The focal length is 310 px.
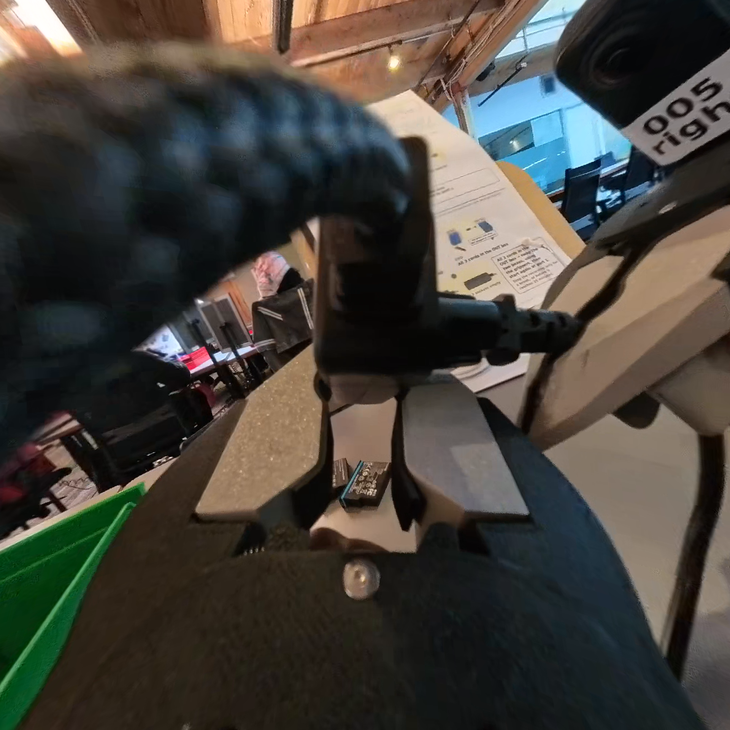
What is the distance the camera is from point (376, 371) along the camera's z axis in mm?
71

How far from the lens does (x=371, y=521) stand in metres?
0.283

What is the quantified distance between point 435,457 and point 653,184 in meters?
4.189

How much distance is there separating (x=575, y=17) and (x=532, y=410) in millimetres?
159

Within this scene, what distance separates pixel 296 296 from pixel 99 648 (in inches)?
74.46

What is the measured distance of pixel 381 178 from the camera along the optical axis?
0.158 ft

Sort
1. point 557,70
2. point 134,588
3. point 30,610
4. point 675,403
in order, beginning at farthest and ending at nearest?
point 30,610 → point 557,70 → point 675,403 → point 134,588

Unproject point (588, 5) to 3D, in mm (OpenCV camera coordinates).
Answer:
(85, -138, 117)

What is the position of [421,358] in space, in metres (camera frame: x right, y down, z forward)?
(0.014, -0.002, 0.075)

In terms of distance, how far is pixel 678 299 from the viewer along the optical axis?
0.085 meters

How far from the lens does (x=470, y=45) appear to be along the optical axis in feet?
13.860

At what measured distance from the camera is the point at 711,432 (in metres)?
0.099

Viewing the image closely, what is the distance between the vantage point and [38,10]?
1.644 meters

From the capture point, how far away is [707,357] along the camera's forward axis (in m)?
0.095

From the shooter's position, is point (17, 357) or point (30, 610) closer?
point (17, 357)

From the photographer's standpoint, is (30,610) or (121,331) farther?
(30,610)

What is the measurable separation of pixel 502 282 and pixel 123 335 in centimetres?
40.3

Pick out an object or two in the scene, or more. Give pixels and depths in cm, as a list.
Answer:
- instruction sheet [494,221]: 40.1 cm
- black plug [466,327]: 8.0 cm
